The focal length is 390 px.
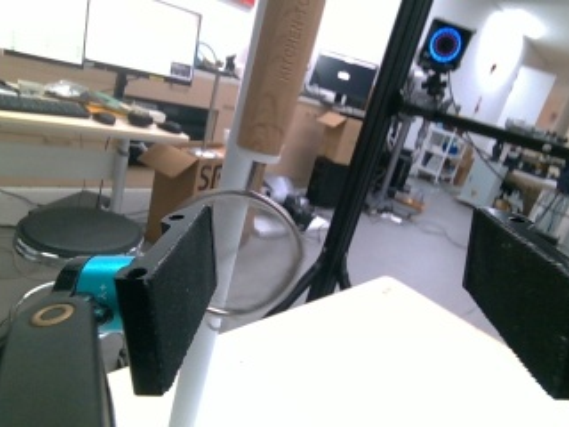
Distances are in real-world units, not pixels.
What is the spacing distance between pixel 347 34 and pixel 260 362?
393.7 cm

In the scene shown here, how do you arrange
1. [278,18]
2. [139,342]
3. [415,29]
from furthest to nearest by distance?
[415,29] → [278,18] → [139,342]

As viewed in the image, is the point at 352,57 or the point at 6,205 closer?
the point at 6,205

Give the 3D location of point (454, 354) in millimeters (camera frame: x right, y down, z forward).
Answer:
(275, 229, 610)

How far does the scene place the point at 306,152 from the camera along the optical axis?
130.72 inches

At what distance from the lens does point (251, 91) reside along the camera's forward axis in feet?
0.652

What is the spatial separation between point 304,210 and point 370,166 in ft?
3.977

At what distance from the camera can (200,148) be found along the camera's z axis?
6.254 ft

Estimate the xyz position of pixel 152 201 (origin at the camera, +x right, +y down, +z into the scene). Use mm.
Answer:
(-648, -57, 1928)

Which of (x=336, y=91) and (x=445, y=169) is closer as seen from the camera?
(x=336, y=91)

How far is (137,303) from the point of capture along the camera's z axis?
0.234 feet

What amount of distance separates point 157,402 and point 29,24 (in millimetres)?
1452

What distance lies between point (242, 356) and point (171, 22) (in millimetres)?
1597

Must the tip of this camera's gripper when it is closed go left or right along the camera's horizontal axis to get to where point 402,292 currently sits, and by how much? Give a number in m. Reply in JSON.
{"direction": "right", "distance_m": 0.226}

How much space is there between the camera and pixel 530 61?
4988 mm

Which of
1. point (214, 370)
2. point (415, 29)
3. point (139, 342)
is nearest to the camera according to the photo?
point (139, 342)

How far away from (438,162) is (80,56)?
16.116ft

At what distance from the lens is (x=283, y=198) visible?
8.724 feet

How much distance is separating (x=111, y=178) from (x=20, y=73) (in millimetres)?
577

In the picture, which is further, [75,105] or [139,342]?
[75,105]

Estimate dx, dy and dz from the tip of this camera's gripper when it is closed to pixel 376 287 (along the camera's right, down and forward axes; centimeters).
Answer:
(16.9, 14.1, 65.5)

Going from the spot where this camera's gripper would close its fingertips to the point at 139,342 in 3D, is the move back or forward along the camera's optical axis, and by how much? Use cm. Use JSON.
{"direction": "back", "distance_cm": 3.9}

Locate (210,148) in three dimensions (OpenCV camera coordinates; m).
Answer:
(-0.371, -0.329, 1.976)

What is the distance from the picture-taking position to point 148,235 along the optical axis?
2.008 meters

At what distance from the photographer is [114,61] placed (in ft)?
5.193

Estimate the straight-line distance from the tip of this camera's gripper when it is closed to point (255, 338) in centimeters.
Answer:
44.7

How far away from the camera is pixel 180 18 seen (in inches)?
66.08
